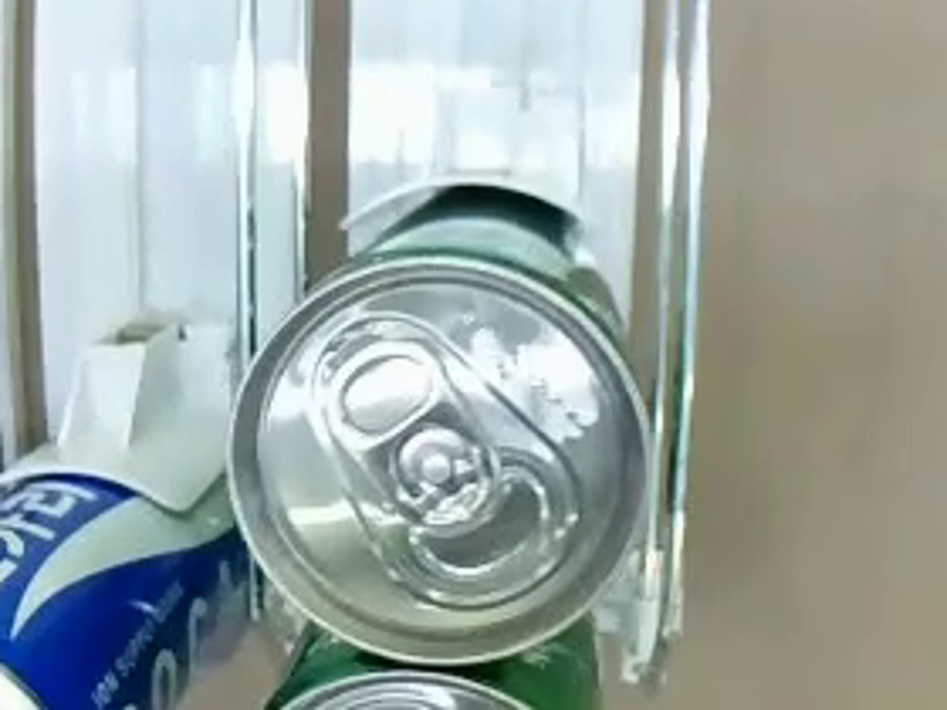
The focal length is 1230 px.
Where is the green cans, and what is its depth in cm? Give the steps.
Pixel: (444, 454)
Endpoints: (333, 275), (551, 637)
Size in the image = √((551 − 333)² + (637 − 275)²) = 423 px
Real size ≈ 5.1 cm
Distance from the camera = focal length × real size / size in the image = 1230 × 5.1 / 423 = 14.8 cm
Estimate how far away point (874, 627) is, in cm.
30.5
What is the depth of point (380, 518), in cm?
14.5
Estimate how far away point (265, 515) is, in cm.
14.6
